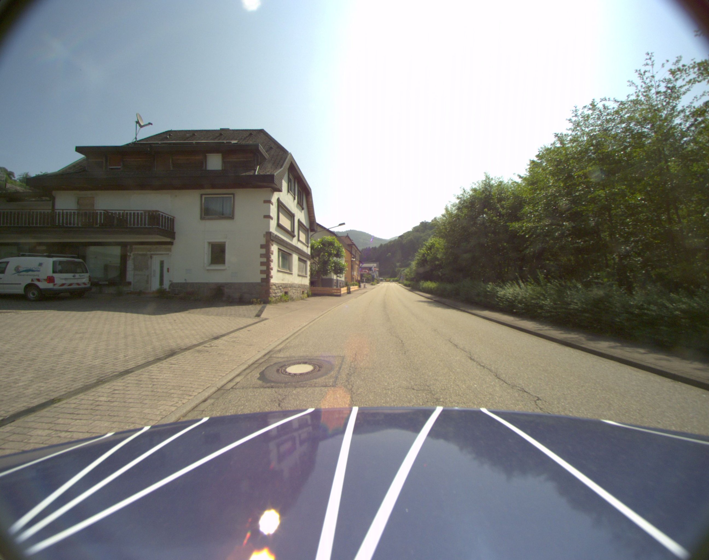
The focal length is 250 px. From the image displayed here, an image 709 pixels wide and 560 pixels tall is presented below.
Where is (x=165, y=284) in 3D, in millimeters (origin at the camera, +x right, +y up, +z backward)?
(-10725, -74, -14001)

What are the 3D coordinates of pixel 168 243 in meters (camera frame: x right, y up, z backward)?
(-10.28, 2.16, -13.64)

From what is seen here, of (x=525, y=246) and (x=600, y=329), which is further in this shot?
(x=525, y=246)

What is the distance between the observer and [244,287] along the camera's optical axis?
1361 centimetres

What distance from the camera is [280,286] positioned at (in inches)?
594

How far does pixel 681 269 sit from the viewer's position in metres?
8.81

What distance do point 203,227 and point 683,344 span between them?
17923mm

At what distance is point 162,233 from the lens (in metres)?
13.0

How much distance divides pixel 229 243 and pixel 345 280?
94.8ft

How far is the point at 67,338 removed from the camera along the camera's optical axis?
19.4 feet

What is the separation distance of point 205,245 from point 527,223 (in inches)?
698

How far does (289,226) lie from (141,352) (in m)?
13.2

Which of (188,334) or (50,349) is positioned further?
(188,334)

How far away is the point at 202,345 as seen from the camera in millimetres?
6168

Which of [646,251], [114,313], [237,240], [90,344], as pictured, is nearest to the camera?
[90,344]

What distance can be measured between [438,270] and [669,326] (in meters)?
32.6

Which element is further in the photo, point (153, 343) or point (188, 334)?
point (188, 334)

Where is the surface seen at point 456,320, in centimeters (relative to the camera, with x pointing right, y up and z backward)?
(458, -173, -1137)

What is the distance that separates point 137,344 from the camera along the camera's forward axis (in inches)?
232

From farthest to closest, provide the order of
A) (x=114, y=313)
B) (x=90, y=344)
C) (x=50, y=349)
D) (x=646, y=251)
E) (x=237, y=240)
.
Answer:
(x=237, y=240) > (x=646, y=251) > (x=114, y=313) > (x=90, y=344) > (x=50, y=349)

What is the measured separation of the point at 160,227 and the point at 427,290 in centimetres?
2777

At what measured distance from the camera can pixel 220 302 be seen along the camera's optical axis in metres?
14.0

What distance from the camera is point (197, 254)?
45.2ft
